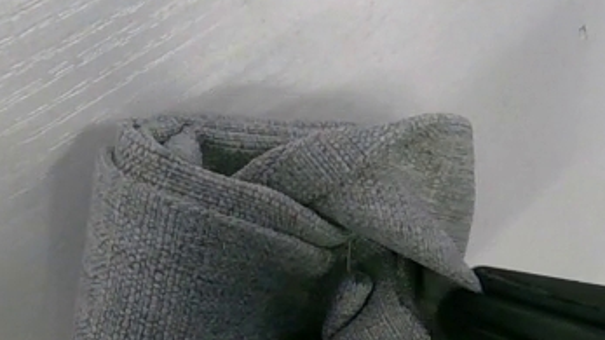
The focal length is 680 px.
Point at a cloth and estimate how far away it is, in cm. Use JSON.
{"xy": [244, 236], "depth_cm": 10.8}
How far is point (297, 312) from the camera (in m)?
0.13
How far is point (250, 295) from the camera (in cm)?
11.5
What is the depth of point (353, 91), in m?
0.15
